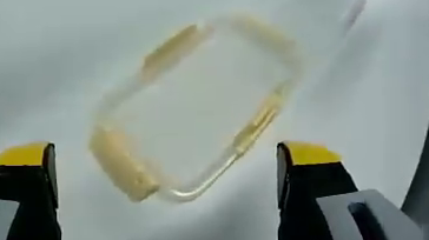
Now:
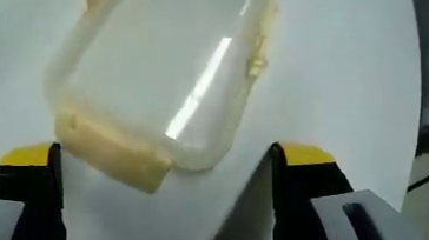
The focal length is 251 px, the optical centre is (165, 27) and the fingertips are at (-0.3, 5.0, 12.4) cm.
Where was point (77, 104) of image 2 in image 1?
[113, 128]
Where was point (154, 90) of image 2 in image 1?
[170, 136]
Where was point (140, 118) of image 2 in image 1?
[151, 151]
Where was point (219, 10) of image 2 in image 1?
[240, 98]
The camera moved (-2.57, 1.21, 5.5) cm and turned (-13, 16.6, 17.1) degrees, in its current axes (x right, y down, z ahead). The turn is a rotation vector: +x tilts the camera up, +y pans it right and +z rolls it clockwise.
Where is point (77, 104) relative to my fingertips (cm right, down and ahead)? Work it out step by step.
Match in image 1: (113, 128)
Lens distortion: too large to triangulate
Depth by eye ≈ 13.1 cm
Right of the camera ≈ -5.0 cm
Down from the camera ≈ 4.3 cm
Offset = (right, down, depth) − fingertips = (-5.0, 4.3, 13.1) − (-0.3, 5.0, 12.4) = (-4.7, -0.7, 0.7) cm
Between the fingers? maybe
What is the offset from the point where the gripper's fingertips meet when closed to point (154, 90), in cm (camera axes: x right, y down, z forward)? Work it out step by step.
Match in image 1: (170, 136)
Lens distortion: too large to triangulate
Depth by eye ≈ 13.6 cm
Right of the camera = (x − centre x) × depth ÷ focal length = (154 − 165) × 13.6 ÷ 251 = -0.6 cm
Down from the camera = (y − centre y) × depth ÷ focal length = (90 − 27) × 13.6 ÷ 251 = 3.4 cm
Offset = (right, down, depth) − fingertips = (-0.6, 3.4, 13.6) − (-0.3, 5.0, 12.4) = (-0.3, -1.6, 1.2) cm
Between the fingers? maybe
